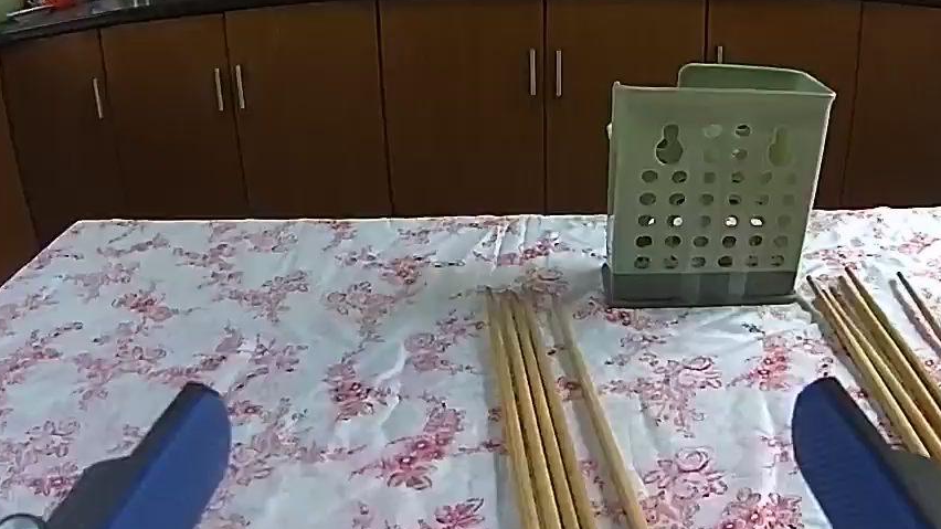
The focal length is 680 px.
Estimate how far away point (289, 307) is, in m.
0.420
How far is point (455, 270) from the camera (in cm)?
47.5
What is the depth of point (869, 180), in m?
1.647
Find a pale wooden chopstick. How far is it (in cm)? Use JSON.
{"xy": [528, 326], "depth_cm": 40.4}
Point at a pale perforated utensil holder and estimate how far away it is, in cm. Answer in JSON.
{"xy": [712, 171], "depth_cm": 38.8}
